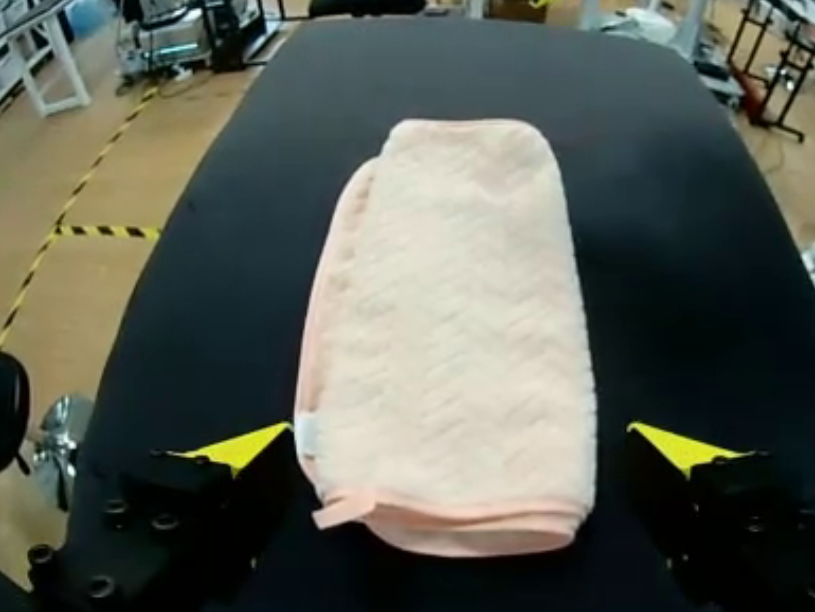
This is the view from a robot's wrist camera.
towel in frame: 1.
